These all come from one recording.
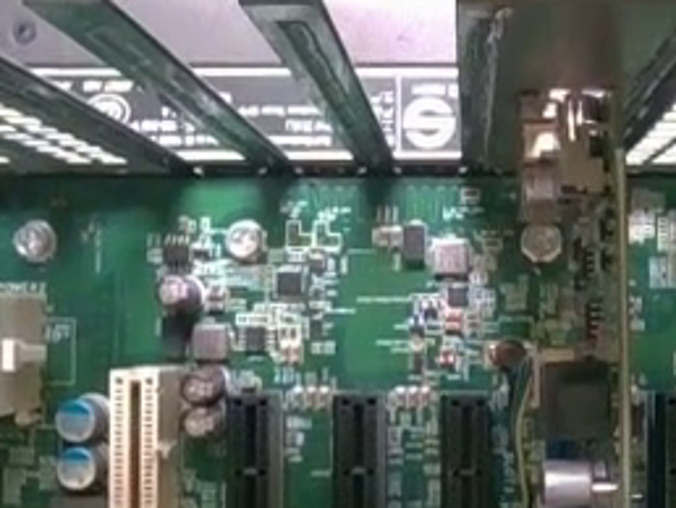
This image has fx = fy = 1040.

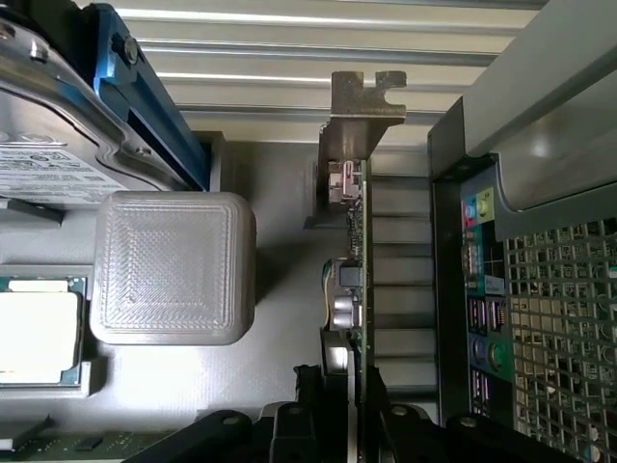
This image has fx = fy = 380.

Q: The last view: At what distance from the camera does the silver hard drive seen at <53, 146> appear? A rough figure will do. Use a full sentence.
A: Relative to the camera, the silver hard drive seen at <53, 146> sits at a depth of 108 millimetres.
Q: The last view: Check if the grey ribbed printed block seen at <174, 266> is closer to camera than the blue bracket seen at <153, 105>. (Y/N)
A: Y
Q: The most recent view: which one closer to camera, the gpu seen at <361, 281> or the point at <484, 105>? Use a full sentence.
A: Of the gpu seen at <361, 281> and the point at <484, 105>, nearest the camera position is the gpu seen at <361, 281>.
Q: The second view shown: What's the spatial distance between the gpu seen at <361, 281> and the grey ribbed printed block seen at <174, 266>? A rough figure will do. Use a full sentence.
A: Measured in 3D, the distance from the gpu seen at <361, 281> to the grey ribbed printed block seen at <174, 266> is 71 millimetres.
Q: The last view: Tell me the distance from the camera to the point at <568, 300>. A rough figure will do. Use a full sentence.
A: From where the picture was taken, the point at <568, 300> is about 125 millimetres away.
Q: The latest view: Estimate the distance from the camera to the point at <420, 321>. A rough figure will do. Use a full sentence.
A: Relative to the camera, the point at <420, 321> sits at a depth of 212 millimetres.
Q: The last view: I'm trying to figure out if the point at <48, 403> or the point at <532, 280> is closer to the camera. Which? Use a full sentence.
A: The point at <48, 403> and the point at <532, 280> differ in depth, and the closer of them is the point at <532, 280>.
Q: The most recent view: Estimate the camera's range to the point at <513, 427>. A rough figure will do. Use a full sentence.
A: Measured from the camera, the point at <513, 427> is 156 millimetres away.
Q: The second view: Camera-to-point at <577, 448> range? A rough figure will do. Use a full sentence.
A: The camera sees the point at <577, 448> at a depth of 120 millimetres.
